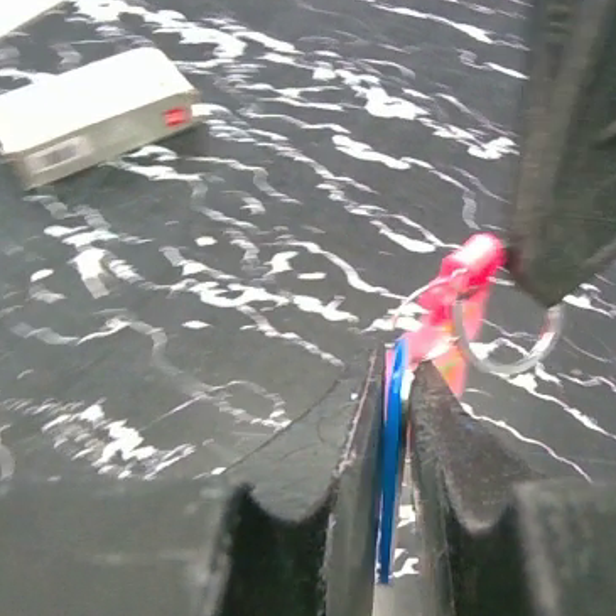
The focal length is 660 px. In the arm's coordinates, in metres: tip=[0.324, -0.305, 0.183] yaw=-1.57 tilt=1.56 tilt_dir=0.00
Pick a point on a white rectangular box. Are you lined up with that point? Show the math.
White rectangular box: pixel (64, 124)
Where the gripper would land if lowered straight down: (366, 586)
Error right in the picture ≈ -0.192 m
Error up in the picture ≈ 0.246 m
Picture right, in the arm's axes = (cos(yaw), sin(yaw)) = (cos(-1.57), sin(-1.57)) = (0.001, -1.000)
Picture up, in the arm's axes = (-sin(yaw), cos(yaw)) = (1.000, 0.001)
Move = error right * picture right + error up * picture up = -0.192 * (0.001, -1.000) + 0.246 * (1.000, 0.001) = (0.246, 0.192) m
New position = tip + move = (0.324, -0.305) + (0.246, 0.192) = (0.570, -0.113) m
Length of the move = sqrt(0.246^2 + 0.192^2) = 0.312 m
Lined up (within 0.02 m)? 0.312 >= 0.02, so no
